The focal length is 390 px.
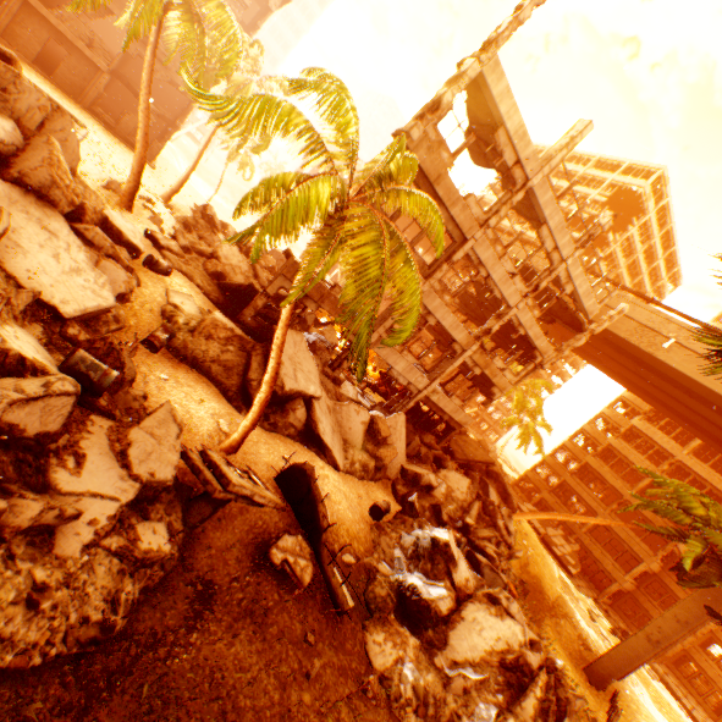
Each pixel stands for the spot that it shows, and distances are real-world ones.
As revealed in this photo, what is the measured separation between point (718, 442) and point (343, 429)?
32328 mm

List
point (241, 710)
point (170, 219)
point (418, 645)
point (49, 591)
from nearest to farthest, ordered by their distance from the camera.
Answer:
point (49, 591) → point (241, 710) → point (418, 645) → point (170, 219)

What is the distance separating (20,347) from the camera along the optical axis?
18.9ft

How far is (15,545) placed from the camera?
505 centimetres

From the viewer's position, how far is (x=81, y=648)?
5285 mm

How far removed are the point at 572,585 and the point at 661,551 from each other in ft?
30.9

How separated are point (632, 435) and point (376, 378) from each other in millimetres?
34179

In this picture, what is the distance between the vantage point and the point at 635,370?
32.3 metres

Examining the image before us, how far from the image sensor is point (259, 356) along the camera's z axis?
13468 millimetres

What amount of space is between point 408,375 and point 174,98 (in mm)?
35404

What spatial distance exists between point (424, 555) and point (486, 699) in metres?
3.74

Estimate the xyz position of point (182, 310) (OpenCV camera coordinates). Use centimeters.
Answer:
(-602, -169, 1305)

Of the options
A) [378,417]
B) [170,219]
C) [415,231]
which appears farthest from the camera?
[415,231]

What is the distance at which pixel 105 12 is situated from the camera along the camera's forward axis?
949 inches

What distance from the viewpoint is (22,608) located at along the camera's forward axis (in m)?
4.78

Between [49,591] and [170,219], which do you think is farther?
[170,219]

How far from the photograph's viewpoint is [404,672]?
28.9 ft

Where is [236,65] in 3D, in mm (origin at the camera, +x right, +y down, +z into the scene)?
(-4783, -11322, 14747)

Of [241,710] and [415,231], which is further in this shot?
[415,231]

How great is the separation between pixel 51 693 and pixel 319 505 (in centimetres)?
565

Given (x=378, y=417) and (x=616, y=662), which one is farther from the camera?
(x=616, y=662)

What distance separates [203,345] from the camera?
1247cm

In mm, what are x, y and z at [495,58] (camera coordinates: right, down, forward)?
(4284, -9695, 12469)
